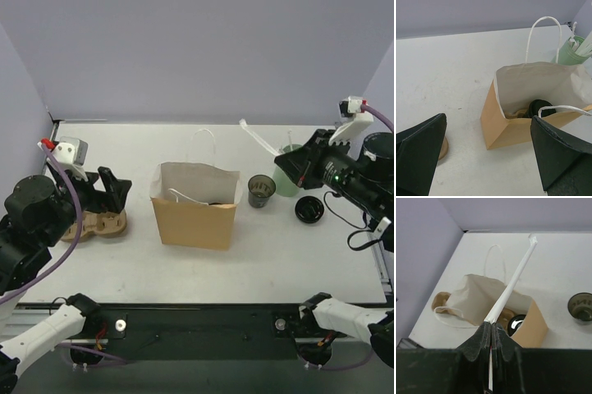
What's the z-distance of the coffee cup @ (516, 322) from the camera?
About 484 millimeters.
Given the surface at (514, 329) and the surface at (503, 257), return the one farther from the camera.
Farther: the surface at (503, 257)
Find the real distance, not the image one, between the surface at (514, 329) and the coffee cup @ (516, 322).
Roughly 20 millimeters.
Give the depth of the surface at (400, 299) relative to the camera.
Its depth is about 818 millimeters.
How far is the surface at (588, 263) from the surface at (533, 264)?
~208 millimeters
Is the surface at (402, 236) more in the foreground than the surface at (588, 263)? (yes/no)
No
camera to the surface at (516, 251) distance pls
771 millimeters or so.
